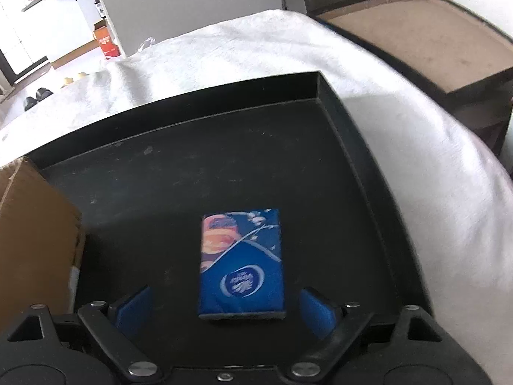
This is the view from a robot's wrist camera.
[request] Would the blue tissue packet go between two walls 89 millimetres apart? Return a boolean.
[reply] True
[request] How distant is the black tray at (370,186) from the blue tissue packet at (241,263), in millimetres? Roughly is fine.
[reply] 107
